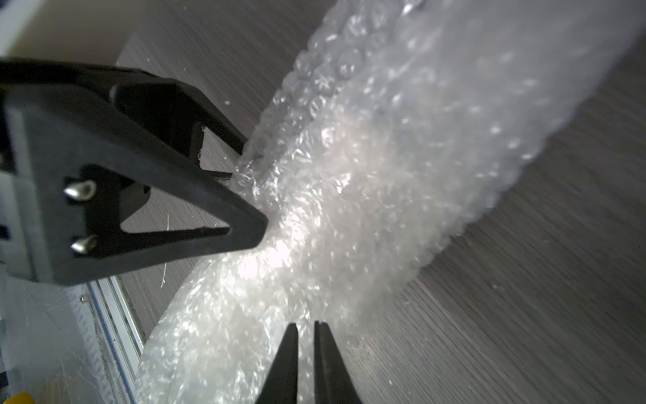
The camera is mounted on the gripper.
By my estimate, pixel column 496, row 217 is 11.9 cm from the camera.
By my estimate, pixel column 516, row 313 is 11.7 cm from the camera.
By my estimate, pixel column 88, row 334 is 32.9 cm from the camera.
By my estimate, pixel column 115, row 150 is 6.8 cm from the camera.
By my estimate, pixel column 279, row 226 is 11.2 cm from the camera.
By my estimate, pixel column 367, row 353 is 15.0 cm from the camera.
The range from the camera to pixel column 467, row 280 is 12.6 cm.
Between pixel column 496, row 217 and pixel column 279, row 226, the distance is 11.4 cm.
